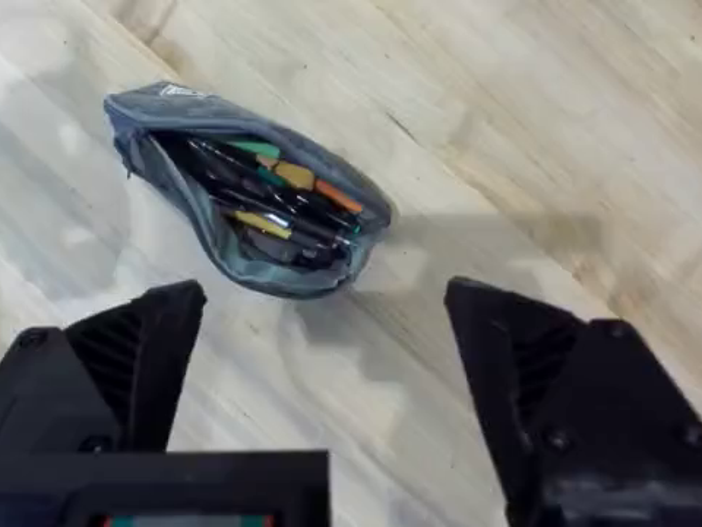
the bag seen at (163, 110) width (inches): 3.7
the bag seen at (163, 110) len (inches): 8.8
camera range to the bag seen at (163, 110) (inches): 14.6
